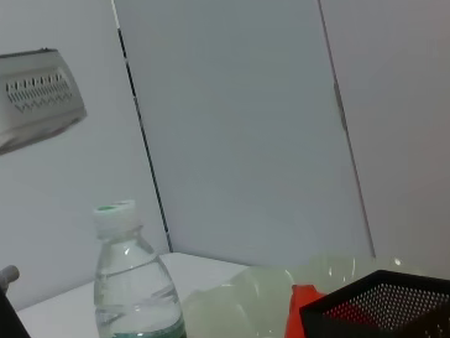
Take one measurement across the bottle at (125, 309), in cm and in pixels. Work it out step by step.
Actual span ≈ 5.7 cm
Edges: (96, 316), (178, 298)
Apparent span = √((178 - 96)² + (316 - 298)²) = 84 px
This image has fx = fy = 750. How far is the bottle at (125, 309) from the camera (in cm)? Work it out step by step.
Distance from the camera = focal length · actual span / apparent span = 750 · 5.7 / 84 = 50.9 cm
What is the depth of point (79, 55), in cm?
102.5
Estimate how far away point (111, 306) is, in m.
0.507
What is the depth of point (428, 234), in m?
0.675
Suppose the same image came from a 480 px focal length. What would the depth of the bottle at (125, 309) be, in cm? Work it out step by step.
Distance from the camera = focal length · actual span / apparent span = 480 · 5.7 / 84 = 32.6 cm
